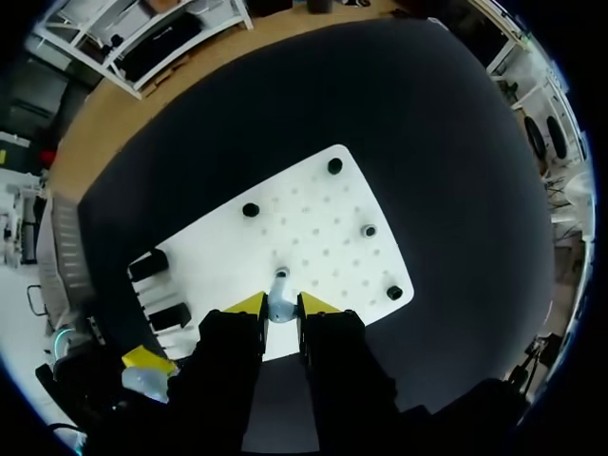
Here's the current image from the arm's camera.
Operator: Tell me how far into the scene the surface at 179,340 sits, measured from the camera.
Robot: It's 18.3 cm away.
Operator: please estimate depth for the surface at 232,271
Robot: The surface at 232,271 sits about 17.7 cm away.
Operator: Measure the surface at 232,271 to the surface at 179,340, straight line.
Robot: It's about 12.6 cm.
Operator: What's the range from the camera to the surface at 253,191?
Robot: About 17.8 cm.
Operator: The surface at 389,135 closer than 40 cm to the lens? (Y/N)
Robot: Y
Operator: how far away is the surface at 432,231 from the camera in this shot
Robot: 15.7 cm from the camera.
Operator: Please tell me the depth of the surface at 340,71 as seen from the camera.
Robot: Around 17.7 cm.
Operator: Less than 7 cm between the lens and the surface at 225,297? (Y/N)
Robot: N
